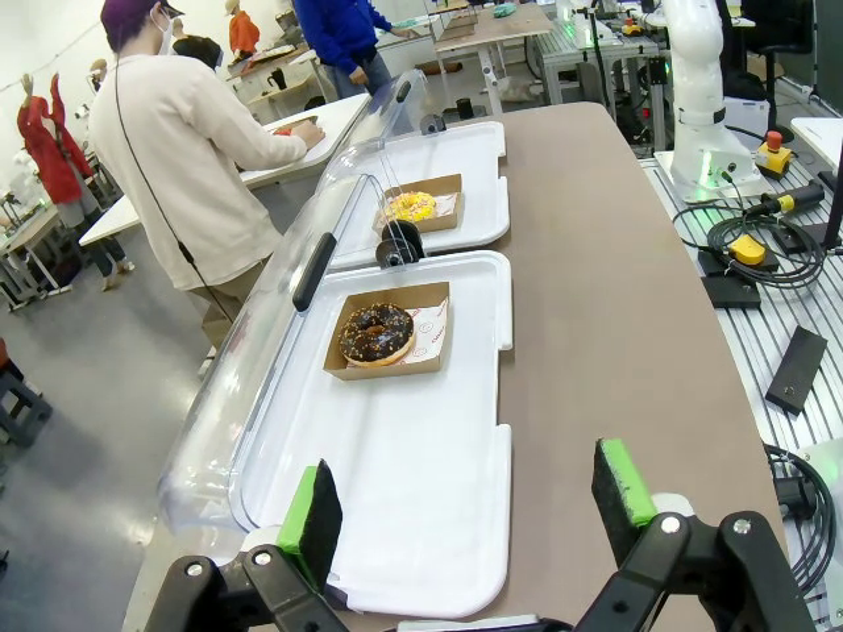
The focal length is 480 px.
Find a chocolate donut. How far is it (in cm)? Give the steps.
Location: (378, 335)
Endpoints: (340, 335), (414, 335)
Size in pixels = 414 - 340 = 74 px
True size ~ 9.1 cm
Distance from the camera = focal length * true size / size in pixels = 480 * 9.1 / 74 = 59.0 cm
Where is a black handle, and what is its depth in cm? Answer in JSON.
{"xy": [320, 257], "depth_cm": 40.0}
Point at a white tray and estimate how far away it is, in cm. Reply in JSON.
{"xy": [416, 450], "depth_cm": 46.2}
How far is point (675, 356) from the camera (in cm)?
45.9
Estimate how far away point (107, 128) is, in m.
0.798
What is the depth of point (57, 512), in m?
1.642
